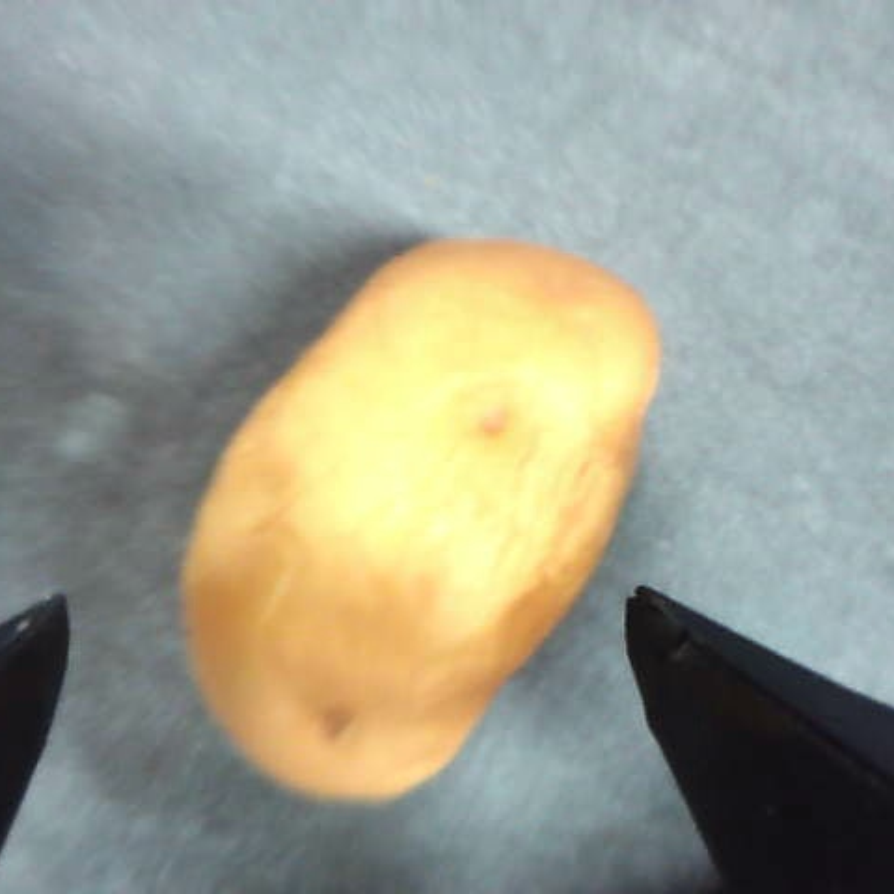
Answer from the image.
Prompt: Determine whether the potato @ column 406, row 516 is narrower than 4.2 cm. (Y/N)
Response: N

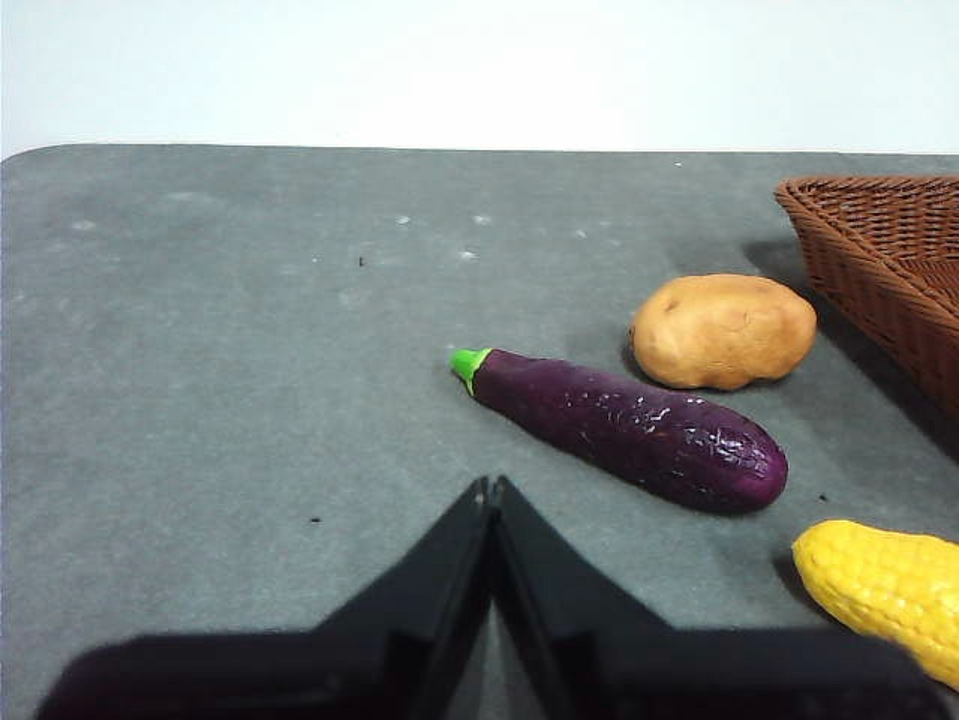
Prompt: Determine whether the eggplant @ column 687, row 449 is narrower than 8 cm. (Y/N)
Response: Y

